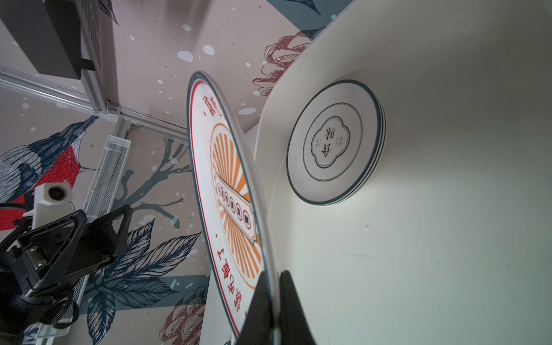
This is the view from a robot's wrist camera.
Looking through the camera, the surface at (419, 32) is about nine inches away.
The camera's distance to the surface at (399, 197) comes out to nine inches.
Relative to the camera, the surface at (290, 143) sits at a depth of fifteen inches.
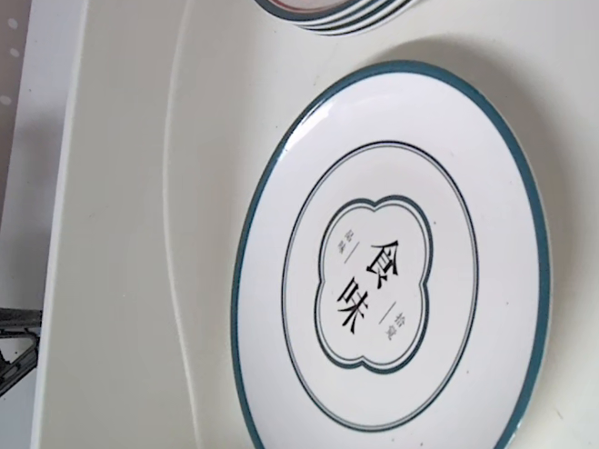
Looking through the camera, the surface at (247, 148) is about fourteen inches away.
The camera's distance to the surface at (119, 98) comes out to thirteen inches.
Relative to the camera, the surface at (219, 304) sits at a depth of thirteen inches.
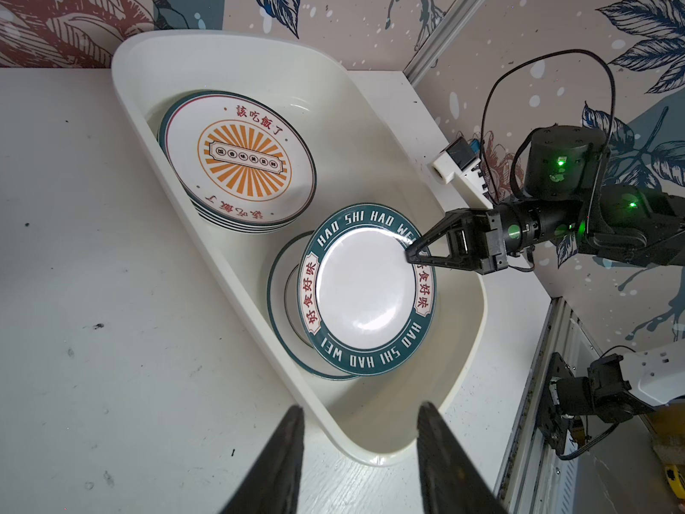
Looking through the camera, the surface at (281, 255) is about fourteen inches away.
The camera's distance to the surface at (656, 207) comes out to twelve inches.
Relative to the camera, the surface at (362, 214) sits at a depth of thirteen inches.
